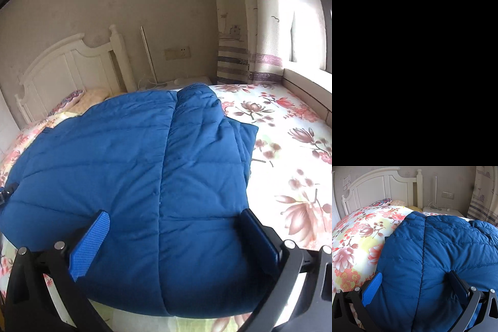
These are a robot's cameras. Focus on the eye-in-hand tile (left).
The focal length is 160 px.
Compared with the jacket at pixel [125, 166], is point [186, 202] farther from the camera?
No
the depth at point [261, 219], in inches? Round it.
Roughly 5 in
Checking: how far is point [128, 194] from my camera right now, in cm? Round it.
Roughly 13 cm
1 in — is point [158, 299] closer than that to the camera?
No
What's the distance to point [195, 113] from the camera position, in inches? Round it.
Roughly 8 in
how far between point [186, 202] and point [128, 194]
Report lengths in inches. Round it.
Roughly 2 in
